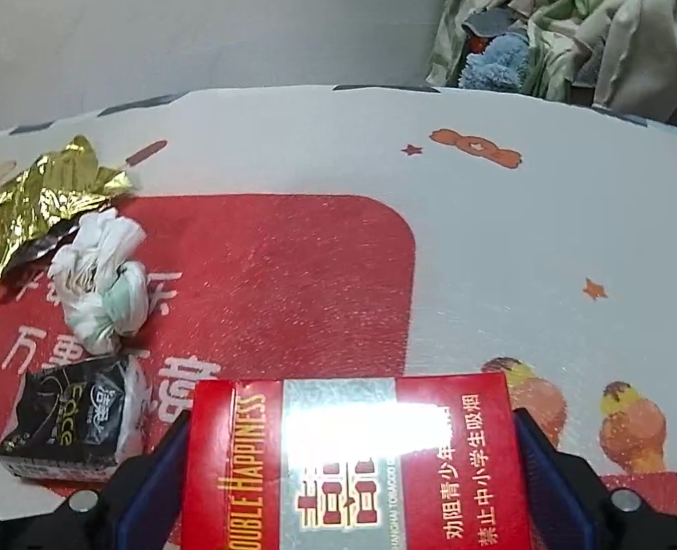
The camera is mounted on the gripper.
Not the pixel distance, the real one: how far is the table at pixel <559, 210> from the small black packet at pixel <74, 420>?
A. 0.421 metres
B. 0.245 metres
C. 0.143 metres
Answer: B
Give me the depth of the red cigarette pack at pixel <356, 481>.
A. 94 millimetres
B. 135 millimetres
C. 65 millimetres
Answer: A
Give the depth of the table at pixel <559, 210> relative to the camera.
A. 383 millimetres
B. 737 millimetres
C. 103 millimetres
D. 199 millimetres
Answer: D
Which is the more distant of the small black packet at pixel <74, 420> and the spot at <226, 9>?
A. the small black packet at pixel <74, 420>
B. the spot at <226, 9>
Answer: B
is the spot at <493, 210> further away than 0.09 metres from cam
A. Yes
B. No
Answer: A
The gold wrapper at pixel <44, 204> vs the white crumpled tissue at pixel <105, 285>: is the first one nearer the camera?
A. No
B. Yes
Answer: A
